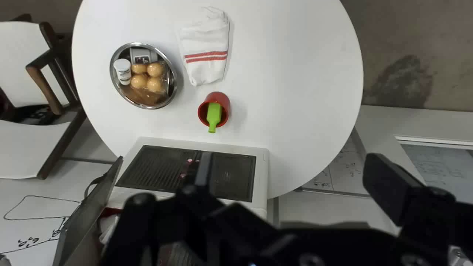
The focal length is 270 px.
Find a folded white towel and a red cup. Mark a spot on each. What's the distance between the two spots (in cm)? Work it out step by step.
Folded white towel: pixel (207, 40), depth: about 73.0 cm
Red cup: pixel (218, 96), depth: about 78.7 cm
Gap in the image plane: about 14.6 cm
Depth gap = 78.7 - 73.0 = 5.7 cm
Distance = sqrt(gap in the image plane^2 + depth gap^2) = sqrt(14.6^2 + 5.7^2) = 15.7 cm
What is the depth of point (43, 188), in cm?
117.9
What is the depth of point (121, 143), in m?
1.008
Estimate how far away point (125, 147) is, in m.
1.018
